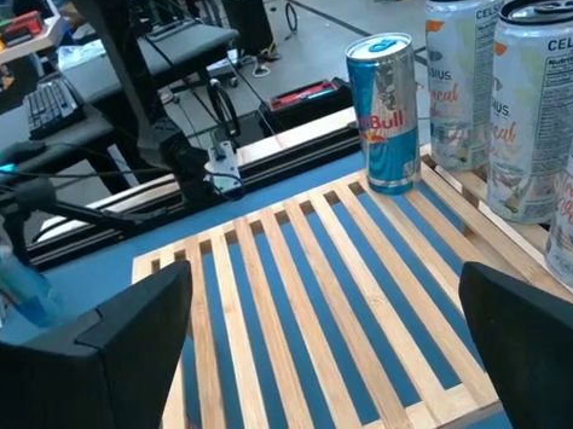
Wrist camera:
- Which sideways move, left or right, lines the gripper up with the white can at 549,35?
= right
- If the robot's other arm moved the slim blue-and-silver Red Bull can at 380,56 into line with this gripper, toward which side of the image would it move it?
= left
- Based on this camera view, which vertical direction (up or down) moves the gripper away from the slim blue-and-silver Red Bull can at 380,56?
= down
